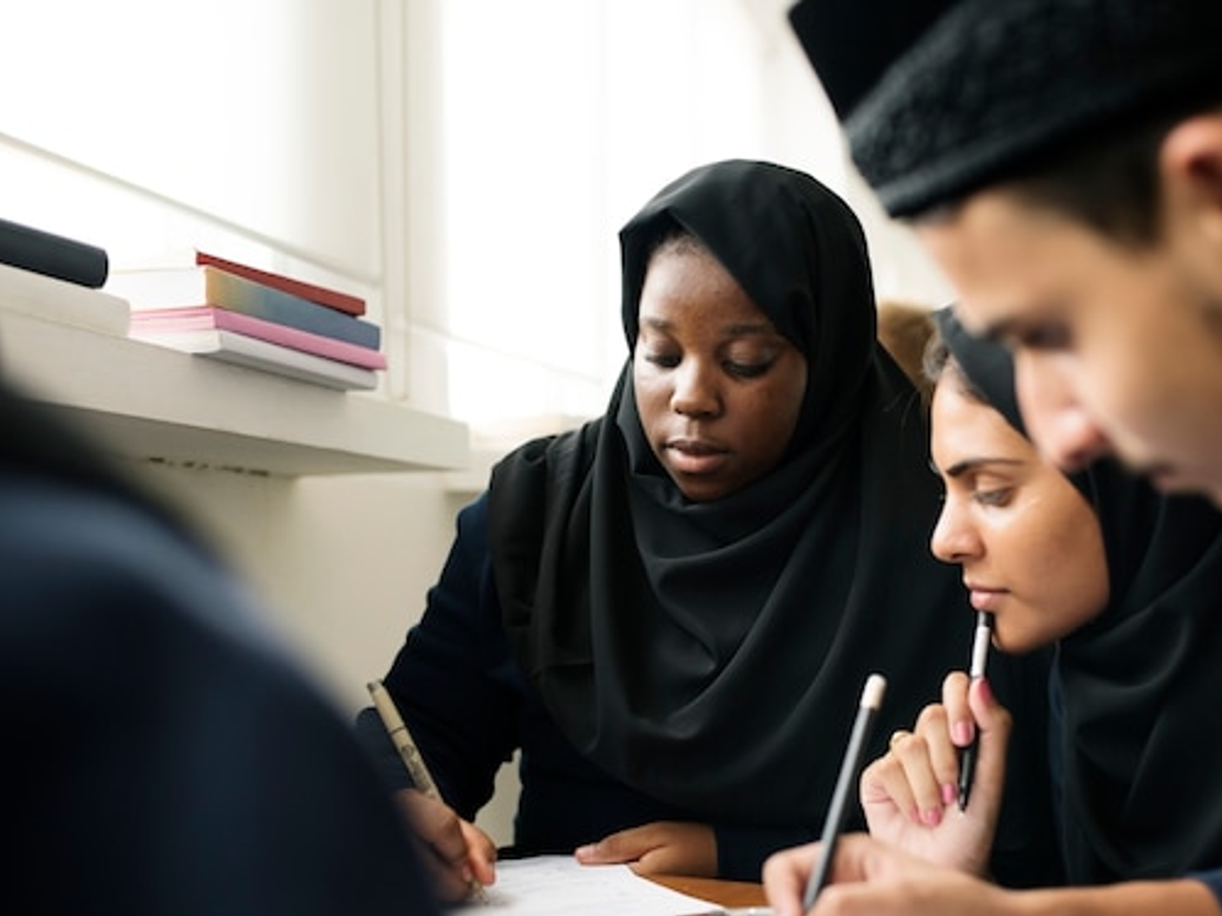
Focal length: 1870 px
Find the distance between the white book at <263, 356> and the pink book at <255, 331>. Approximately 0.02 m.
